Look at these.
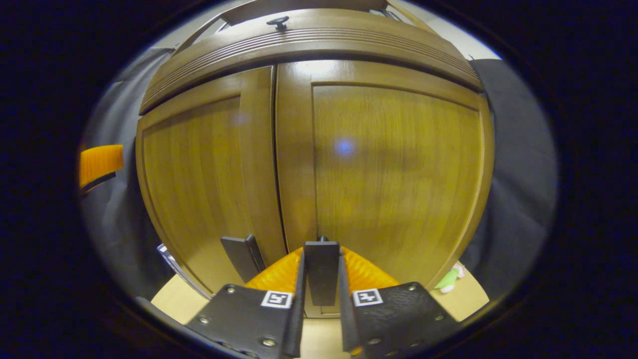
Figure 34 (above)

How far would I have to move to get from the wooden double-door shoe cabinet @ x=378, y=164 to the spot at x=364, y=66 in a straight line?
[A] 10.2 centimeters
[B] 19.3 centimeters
A
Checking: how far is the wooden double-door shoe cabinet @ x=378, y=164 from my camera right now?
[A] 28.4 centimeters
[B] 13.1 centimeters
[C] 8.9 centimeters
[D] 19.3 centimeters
B
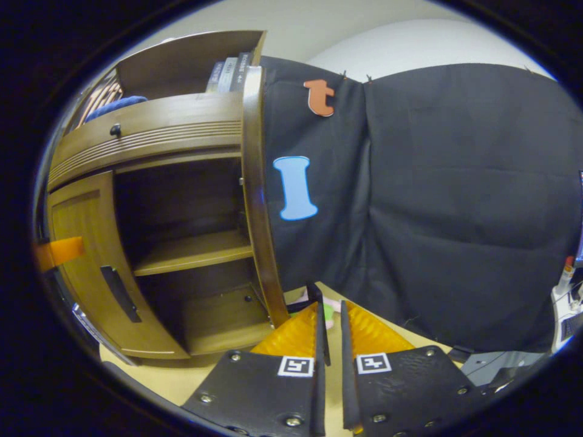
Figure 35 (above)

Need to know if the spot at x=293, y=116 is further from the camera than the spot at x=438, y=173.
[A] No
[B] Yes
B
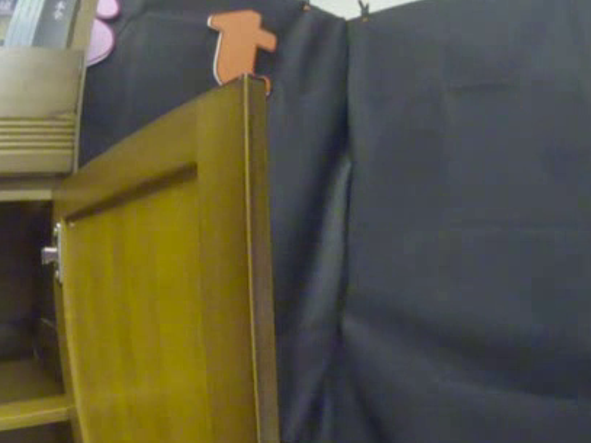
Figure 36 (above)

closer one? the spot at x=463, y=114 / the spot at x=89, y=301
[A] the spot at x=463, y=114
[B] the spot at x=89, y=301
B
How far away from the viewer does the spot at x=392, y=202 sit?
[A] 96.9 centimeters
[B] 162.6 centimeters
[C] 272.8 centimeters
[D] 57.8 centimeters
A
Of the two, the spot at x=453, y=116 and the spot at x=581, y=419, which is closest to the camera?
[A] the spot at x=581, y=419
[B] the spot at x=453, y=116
A
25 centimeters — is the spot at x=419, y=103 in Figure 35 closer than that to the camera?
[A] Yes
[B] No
B
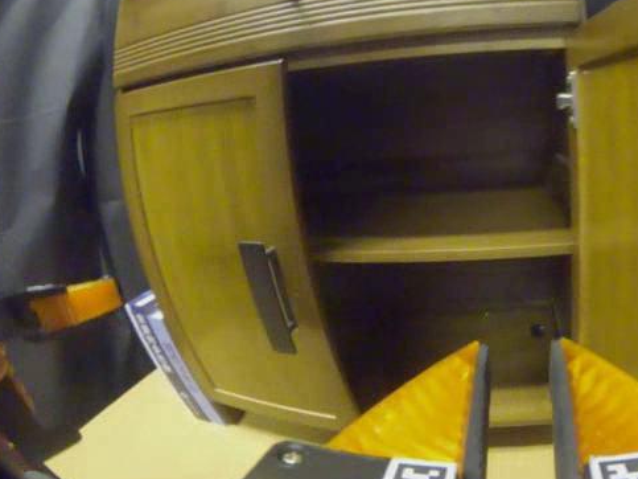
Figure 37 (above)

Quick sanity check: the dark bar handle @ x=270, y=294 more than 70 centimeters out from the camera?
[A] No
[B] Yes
A
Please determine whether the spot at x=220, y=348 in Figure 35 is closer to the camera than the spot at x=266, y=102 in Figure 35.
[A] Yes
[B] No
A
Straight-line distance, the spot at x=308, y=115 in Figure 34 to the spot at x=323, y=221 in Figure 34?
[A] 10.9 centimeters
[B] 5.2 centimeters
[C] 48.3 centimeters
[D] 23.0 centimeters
A
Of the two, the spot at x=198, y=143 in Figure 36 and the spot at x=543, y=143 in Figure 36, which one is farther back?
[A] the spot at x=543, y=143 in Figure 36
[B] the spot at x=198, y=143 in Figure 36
A
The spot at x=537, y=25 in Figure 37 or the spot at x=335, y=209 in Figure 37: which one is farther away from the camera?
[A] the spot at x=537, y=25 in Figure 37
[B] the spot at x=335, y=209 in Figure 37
B
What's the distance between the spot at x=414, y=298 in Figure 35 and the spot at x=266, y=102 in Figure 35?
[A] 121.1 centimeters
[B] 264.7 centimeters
A
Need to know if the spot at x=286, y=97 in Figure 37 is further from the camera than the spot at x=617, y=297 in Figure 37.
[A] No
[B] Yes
B
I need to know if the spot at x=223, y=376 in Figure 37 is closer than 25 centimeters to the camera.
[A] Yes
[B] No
B
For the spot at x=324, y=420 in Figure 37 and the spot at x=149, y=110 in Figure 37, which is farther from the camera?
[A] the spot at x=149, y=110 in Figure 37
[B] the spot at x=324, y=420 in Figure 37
B
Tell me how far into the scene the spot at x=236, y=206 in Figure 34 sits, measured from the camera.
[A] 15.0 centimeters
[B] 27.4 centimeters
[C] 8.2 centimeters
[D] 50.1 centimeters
A
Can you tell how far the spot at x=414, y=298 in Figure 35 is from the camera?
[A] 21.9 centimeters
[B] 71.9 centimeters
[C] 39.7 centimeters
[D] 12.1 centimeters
B
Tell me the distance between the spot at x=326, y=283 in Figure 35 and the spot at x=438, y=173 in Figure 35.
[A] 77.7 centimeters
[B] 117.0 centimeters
A
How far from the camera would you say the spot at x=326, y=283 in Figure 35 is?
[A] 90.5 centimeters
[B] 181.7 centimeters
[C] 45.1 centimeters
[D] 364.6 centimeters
A
